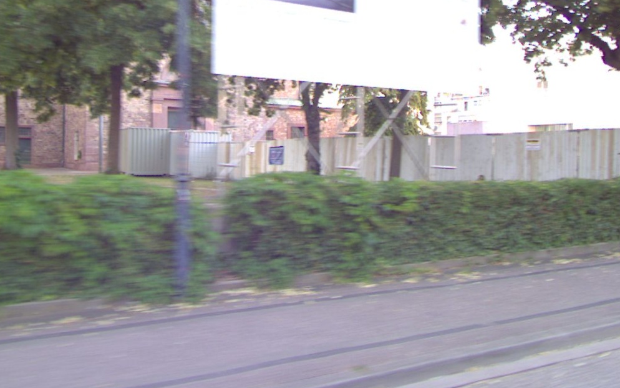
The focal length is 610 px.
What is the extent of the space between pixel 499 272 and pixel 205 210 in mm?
3709

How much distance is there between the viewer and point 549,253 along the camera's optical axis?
9042 millimetres

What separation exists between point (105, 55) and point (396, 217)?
24.6 ft

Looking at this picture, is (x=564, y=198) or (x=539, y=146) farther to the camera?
(x=539, y=146)

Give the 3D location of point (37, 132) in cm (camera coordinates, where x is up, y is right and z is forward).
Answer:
(481, -2245, 4840)

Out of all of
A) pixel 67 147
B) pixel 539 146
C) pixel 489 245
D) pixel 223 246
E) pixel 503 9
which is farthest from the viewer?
pixel 67 147

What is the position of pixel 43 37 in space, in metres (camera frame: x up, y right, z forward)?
(3.22, -5.73, 12.54)

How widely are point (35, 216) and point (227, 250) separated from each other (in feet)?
8.32

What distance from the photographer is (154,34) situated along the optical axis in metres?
12.5

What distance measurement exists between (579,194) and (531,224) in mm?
1250

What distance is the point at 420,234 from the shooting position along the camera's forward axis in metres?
8.12

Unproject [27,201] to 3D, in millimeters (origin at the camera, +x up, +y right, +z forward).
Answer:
(-67, -2431, 5093)

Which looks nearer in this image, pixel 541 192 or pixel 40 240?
pixel 40 240

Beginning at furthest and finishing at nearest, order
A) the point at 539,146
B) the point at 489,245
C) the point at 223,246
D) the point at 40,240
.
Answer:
the point at 539,146
the point at 489,245
the point at 223,246
the point at 40,240

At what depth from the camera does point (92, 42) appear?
1202 cm

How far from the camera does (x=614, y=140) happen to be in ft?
52.7

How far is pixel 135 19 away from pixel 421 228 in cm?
794

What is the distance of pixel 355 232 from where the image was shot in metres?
7.38

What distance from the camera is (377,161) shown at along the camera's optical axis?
2269 cm

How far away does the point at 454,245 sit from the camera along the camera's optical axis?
8.45 m

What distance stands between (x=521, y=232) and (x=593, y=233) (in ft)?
5.89

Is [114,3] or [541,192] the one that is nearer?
[541,192]

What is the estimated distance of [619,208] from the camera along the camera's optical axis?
1067 centimetres
